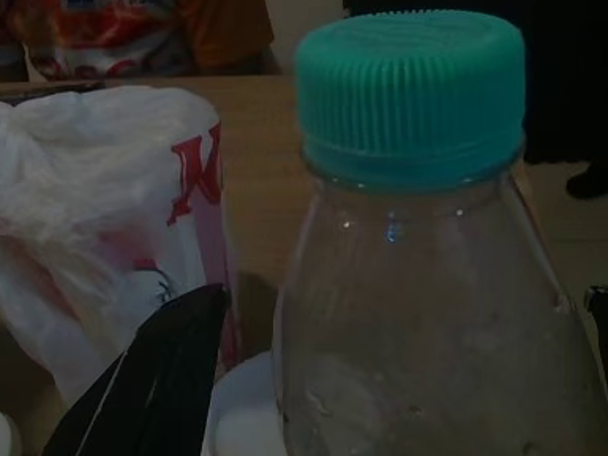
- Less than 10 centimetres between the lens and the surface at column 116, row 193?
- no
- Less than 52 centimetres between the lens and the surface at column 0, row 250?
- yes
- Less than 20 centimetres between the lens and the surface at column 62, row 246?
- no
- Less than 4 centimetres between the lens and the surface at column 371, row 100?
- no
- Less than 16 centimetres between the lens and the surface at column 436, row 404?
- yes
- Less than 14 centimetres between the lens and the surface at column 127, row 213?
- no
